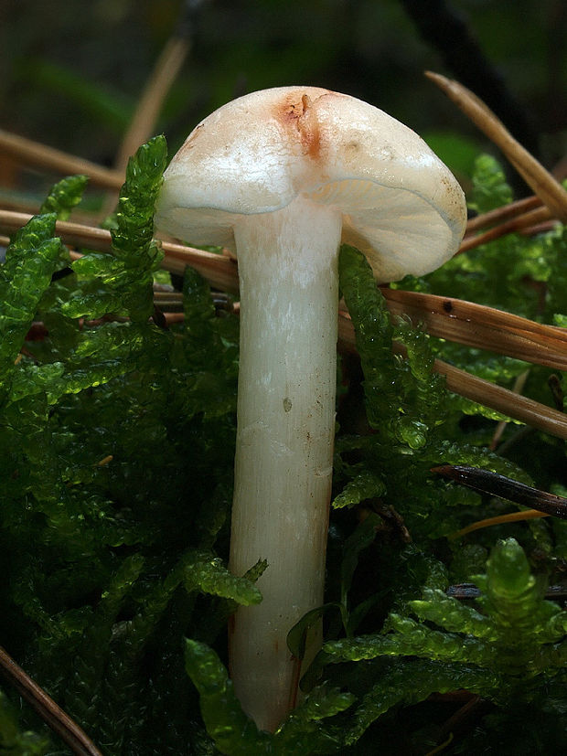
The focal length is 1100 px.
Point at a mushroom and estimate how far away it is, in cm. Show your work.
Location: (289, 320)
Opposite edges: (262, 727), (321, 91)
Span in pixels = √((321 − 262)² + (727 − 91)²) = 639 px
Real span ≈ 6.0 cm
Depth = focal length × real span / span in pixels = 1100 × 6.0 / 639 = 10.3 cm
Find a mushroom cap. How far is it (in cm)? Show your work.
Location: (317, 171)
Opposite edges: (177, 152), (463, 201)
Span in pixels = √((463 − 177)² + (201 − 152)²) = 290 px
Real span ≈ 2.6 cm
Depth = focal length × real span / span in pixels = 1100 × 2.6 / 290 = 9.9 cm
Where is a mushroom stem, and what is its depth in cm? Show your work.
Location: (283, 441)
Opposite edges: (269, 727), (294, 200)
Span in pixels = √((294 − 269)² + (727 − 200)²) = 528 px
Real span ≈ 5.0 cm
Depth = focal length × real span / span in pixels = 1100 × 5.0 / 528 = 10.4 cm
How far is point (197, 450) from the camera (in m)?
0.115
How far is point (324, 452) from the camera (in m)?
0.106
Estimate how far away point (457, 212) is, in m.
0.103
